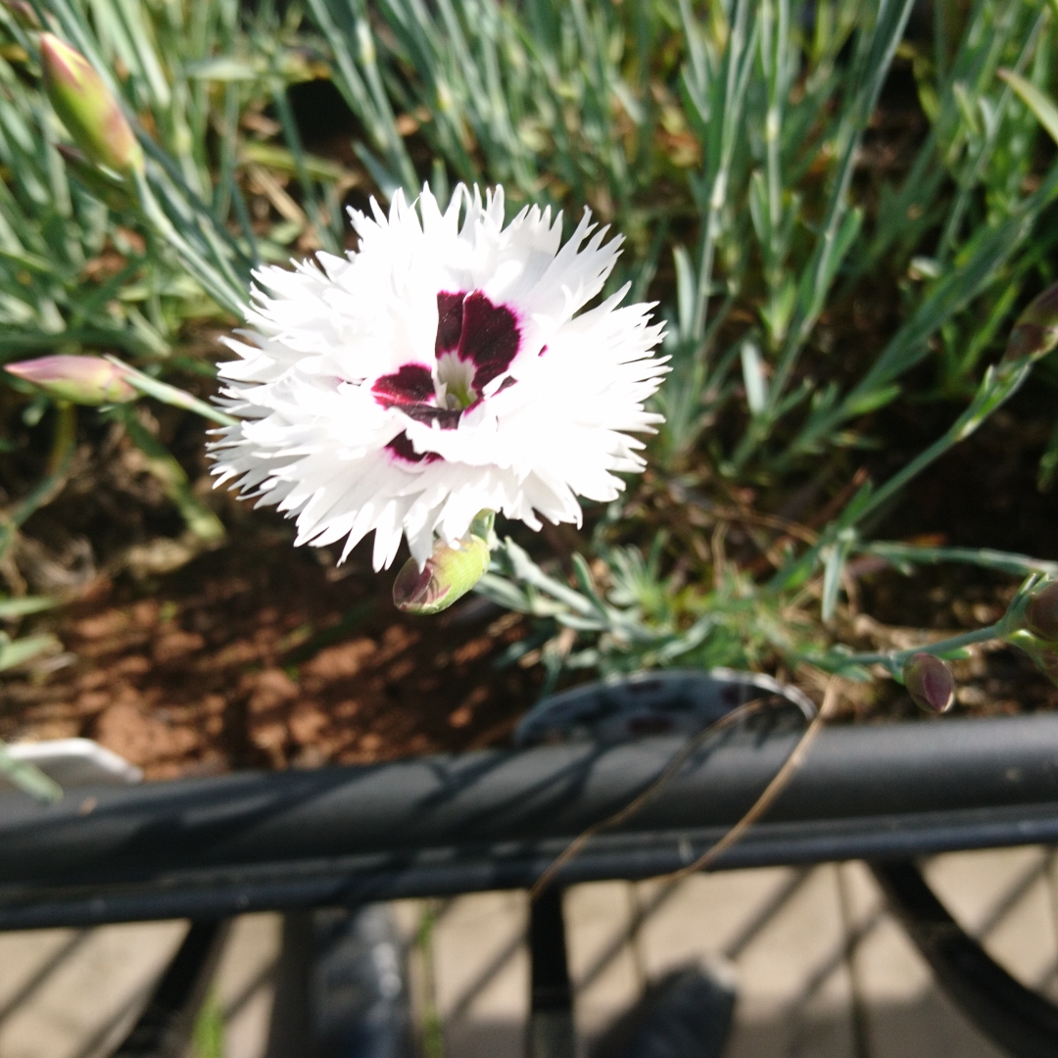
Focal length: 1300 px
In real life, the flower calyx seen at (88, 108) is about 1.5 cm long.
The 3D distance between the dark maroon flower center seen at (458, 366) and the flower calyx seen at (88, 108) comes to 4.1 cm.
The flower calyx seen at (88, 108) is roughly 0.5 cm across.
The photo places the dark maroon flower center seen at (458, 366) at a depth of 12.2 cm.
